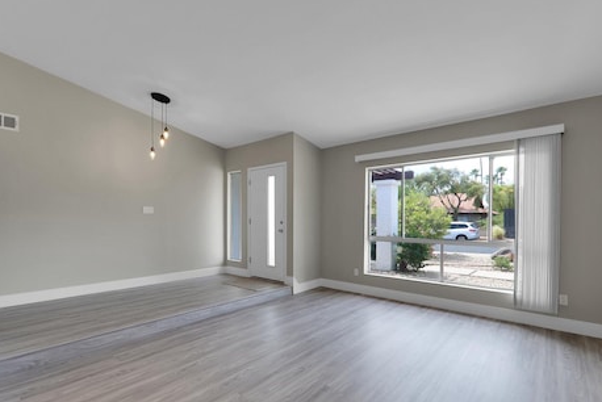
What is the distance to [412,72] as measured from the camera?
10.7 ft

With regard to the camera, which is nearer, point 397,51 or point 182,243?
point 397,51

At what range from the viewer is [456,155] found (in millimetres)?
4181

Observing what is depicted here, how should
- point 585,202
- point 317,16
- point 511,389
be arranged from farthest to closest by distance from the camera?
point 585,202 > point 317,16 > point 511,389

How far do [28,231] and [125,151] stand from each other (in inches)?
67.3

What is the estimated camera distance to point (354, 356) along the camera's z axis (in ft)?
8.98

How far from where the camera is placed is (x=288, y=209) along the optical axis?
5274 millimetres

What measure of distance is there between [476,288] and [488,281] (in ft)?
0.73

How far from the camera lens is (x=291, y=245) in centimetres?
519

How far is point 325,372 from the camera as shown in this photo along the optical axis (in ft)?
8.07

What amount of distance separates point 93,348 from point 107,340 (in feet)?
0.38

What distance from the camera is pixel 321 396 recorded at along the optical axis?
2115mm

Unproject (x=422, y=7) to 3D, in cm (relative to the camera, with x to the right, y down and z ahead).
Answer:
(96, -150, 248)

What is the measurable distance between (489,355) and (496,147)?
2518mm

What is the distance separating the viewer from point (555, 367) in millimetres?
2472

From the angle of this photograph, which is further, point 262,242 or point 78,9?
point 262,242

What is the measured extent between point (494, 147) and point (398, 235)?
1826 mm

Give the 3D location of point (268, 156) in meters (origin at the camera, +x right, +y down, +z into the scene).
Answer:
(-0.57, -0.77, 5.64)

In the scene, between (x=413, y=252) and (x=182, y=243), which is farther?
(x=182, y=243)

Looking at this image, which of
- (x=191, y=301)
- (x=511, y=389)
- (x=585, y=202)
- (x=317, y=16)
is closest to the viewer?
(x=511, y=389)

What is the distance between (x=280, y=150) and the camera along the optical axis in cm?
545

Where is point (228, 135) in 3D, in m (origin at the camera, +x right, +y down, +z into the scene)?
(-1.33, -1.17, 5.82)

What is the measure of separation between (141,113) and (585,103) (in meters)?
6.10
